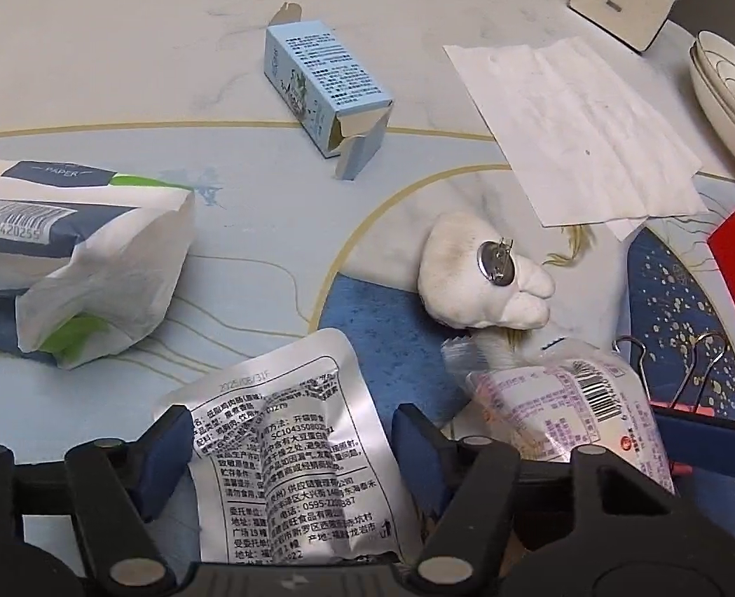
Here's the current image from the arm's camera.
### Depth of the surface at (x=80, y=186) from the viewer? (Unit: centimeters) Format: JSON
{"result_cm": 15.7}

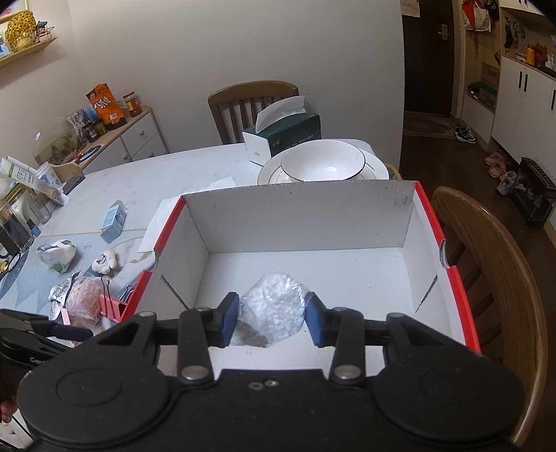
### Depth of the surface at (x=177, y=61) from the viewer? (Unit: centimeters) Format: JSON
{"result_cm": 97.9}

